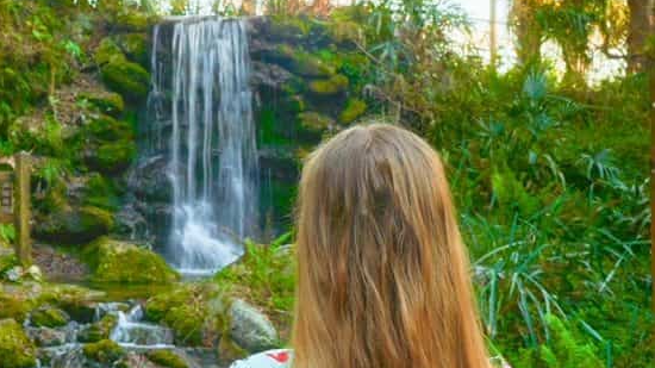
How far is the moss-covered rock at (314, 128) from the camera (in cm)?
1096.9
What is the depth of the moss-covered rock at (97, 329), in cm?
680.9
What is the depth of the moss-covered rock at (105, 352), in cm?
653.5
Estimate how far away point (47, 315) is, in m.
7.00
